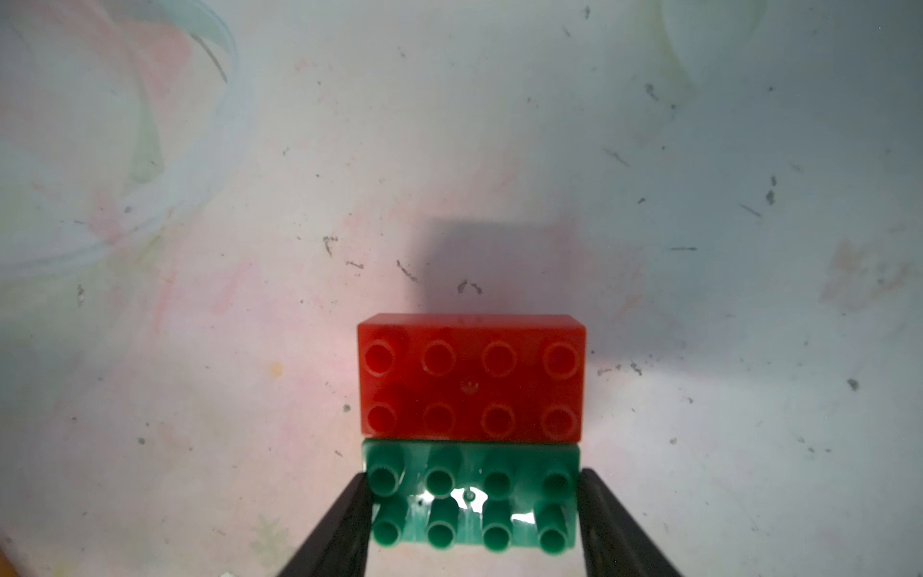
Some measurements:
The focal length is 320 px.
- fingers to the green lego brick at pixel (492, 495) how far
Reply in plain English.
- From the end effector fingertips to the green lego brick at pixel (492, 495) it is 1 cm.
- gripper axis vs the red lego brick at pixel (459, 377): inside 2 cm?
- no
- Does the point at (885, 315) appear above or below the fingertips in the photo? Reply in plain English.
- The point at (885, 315) appears above the fingertips in the photo.
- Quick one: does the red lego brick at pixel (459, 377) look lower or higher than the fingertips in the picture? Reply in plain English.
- The red lego brick at pixel (459, 377) is higher in the picture.
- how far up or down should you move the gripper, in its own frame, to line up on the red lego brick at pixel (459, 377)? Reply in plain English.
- In gripper coordinates, the vertical correction needed to align with the red lego brick at pixel (459, 377) is 3 cm up.
